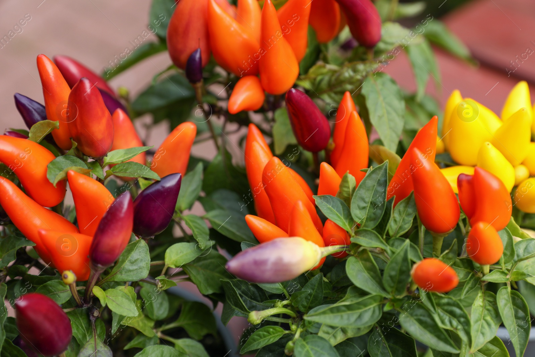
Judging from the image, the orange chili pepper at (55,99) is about 0.041 metres long.
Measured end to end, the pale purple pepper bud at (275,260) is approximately 0.034 metres.
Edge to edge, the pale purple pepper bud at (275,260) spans 0.015 metres.
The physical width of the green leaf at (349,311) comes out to 0.014 metres.
